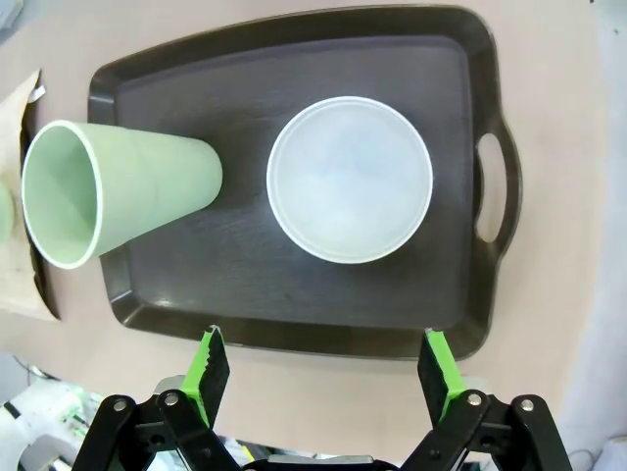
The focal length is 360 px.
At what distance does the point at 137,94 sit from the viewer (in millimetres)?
316

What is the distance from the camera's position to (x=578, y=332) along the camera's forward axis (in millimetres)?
274

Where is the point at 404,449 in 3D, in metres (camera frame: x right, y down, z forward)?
(0.097, 0.233, 0.347)

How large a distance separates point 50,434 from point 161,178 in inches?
33.68

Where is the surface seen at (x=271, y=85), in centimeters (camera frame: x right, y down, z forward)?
(-4.0, -13.5, 28.5)

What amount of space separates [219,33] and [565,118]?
0.998ft

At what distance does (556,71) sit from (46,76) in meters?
0.589

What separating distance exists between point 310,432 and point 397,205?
27.3cm

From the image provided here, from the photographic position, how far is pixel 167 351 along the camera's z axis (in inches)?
15.24

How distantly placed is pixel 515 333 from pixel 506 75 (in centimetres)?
22.9

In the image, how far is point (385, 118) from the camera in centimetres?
23.3

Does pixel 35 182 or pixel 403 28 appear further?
pixel 403 28

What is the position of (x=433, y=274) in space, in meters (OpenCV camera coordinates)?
(0.099, 0.027, 0.293)

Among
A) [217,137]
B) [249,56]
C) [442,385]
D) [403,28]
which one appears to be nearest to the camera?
[442,385]

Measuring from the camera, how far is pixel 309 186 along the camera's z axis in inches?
11.06

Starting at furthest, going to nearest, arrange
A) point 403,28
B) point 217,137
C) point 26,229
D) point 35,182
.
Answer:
point 26,229
point 217,137
point 403,28
point 35,182

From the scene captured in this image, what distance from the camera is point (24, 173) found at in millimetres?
172

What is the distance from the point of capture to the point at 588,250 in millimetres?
257

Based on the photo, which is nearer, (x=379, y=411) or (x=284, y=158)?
(x=284, y=158)

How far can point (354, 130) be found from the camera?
26.1cm

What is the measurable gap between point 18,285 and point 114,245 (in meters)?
0.434

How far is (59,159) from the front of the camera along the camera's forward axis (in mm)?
191

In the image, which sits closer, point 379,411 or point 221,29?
point 221,29
